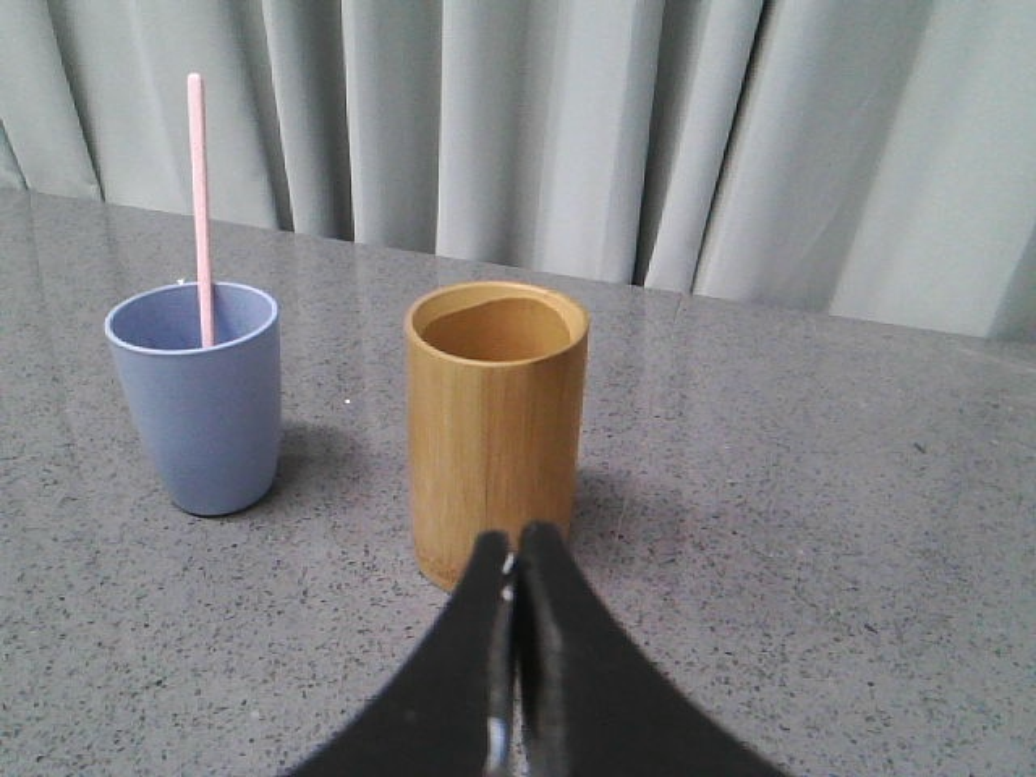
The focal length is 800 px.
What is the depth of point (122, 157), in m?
0.808
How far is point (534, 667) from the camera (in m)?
0.088
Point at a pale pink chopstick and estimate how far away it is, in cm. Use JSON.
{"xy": [196, 88], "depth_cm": 41.3}
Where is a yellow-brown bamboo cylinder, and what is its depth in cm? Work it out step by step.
Pixel: (494, 347)
Edges: (410, 437), (578, 431)
Size in pixels = sqrt((578 - 410)^2 + (437 - 431)^2) = 168 px
Actual size ≈ 7.4 cm
Depth = focal length * actual size / size in pixels = 800 * 7.4 / 168 = 35.2 cm
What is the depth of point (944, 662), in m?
0.355
